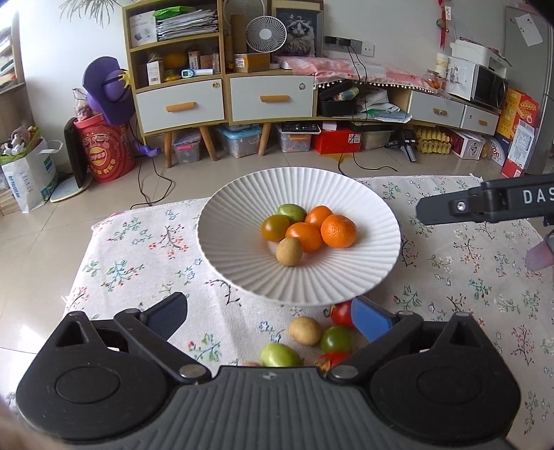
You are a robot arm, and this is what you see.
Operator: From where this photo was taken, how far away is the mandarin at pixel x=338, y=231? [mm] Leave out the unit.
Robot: 237
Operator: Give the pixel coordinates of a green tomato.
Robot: x=336, y=339
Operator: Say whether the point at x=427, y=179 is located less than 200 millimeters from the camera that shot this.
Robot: No.
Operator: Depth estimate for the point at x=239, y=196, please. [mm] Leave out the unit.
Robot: 298
